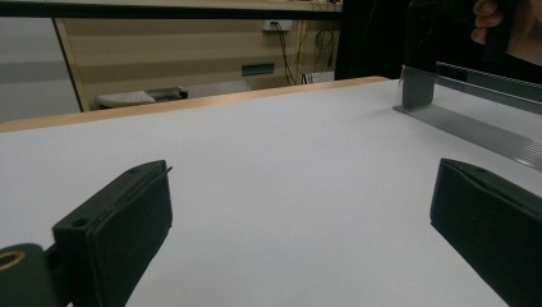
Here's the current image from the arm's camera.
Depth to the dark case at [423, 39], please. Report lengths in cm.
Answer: Approximately 42.7 centimeters.
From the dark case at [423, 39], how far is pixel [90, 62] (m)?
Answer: Approximately 1.308 meters.
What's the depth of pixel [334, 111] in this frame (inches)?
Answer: Approximately 17.7 inches.
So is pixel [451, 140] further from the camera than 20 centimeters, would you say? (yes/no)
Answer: Yes.
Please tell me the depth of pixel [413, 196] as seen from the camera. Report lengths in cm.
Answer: Approximately 26.7 centimeters.
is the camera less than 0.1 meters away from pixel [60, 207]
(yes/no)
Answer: No.
